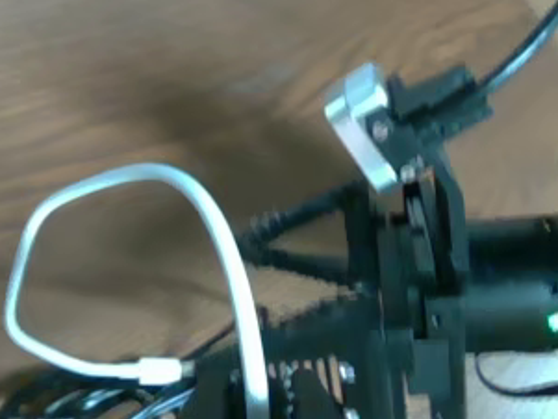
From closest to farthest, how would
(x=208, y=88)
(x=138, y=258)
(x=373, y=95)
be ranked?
(x=373, y=95) → (x=138, y=258) → (x=208, y=88)

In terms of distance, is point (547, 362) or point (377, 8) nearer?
point (547, 362)

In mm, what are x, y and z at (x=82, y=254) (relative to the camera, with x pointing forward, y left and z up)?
(380, 125, -29)

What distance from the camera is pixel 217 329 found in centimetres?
40.5

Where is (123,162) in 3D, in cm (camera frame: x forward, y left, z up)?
(42.2, 11.0, 3.4)

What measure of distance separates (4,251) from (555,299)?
0.297m

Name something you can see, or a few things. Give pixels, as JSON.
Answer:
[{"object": "white cable", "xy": [147, 173]}]

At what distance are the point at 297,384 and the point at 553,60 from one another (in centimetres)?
82.8

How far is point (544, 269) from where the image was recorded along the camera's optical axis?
239mm

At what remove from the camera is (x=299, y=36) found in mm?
570

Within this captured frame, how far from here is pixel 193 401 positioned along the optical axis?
80 mm

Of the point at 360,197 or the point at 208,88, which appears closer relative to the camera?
the point at 360,197

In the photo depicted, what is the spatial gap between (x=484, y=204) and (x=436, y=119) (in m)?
0.411

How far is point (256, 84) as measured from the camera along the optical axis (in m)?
0.516

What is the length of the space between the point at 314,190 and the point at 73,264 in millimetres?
206

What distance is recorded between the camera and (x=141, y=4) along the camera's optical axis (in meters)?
0.490

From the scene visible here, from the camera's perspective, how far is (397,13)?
26.18 inches

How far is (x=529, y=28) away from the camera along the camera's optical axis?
804mm
